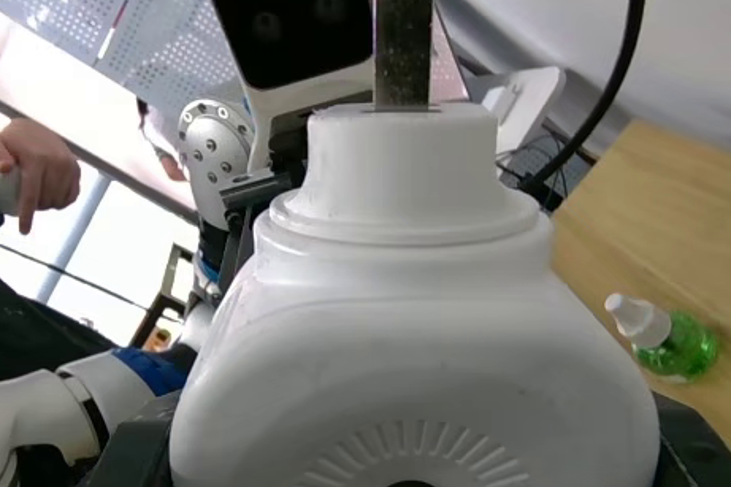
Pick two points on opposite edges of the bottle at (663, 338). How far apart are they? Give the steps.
Physical span ≈ 7.1 cm
Endpoints: (611, 313), (712, 363)
Span in pixels = √((712 - 611)² + (363 - 313)²) = 113 px
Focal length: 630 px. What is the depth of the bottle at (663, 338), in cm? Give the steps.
Depth = focal length × physical span / span in pixels = 630 × 7.1 / 113 = 39.6 cm
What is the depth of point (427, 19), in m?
0.070
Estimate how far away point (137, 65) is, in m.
1.139
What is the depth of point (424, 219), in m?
0.066
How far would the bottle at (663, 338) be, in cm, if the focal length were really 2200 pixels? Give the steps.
Depth = focal length × physical span / span in pixels = 2200 × 7.1 / 113 = 138.2 cm
